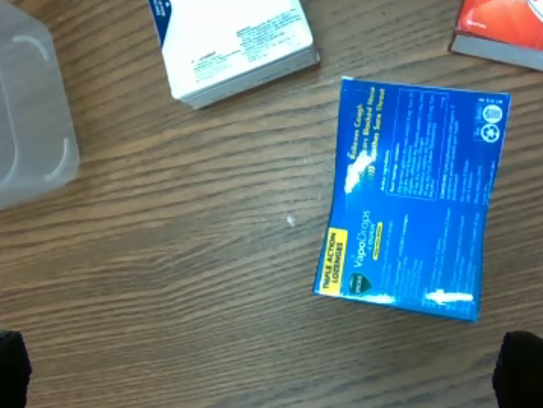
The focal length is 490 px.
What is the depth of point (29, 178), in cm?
25.7
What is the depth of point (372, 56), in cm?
27.7
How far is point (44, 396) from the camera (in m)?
0.314
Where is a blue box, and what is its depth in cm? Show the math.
Position in the image: (419, 134)
Endpoints: (395, 307), (427, 88)
Span in the image = sqrt((427 - 395)^2 + (307 - 88)^2) = 221 px
Actual span: about 10.8 cm
Distance from the camera = focal length * actual span / span in the image = 490 * 10.8 / 221 = 23.9 cm
